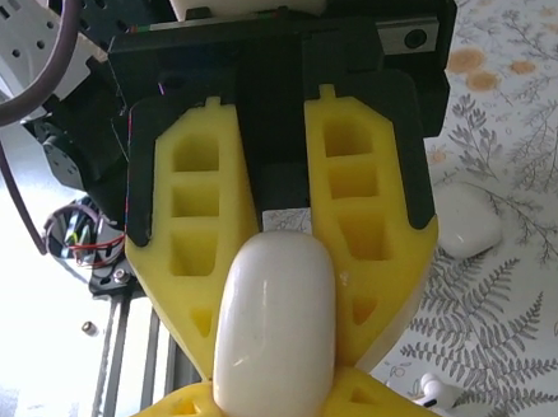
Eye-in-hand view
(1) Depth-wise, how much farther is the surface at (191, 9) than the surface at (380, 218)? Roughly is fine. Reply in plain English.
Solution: Approximately 0.03 metres.
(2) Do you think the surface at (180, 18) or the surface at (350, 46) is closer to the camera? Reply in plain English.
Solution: It looks like the surface at (350, 46) is nearer.
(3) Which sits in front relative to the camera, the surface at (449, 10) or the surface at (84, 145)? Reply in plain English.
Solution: Should be the surface at (449, 10).
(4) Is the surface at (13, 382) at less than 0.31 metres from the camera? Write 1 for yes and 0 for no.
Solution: 0
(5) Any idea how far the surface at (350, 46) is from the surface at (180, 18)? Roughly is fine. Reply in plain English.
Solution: ~0.05 metres
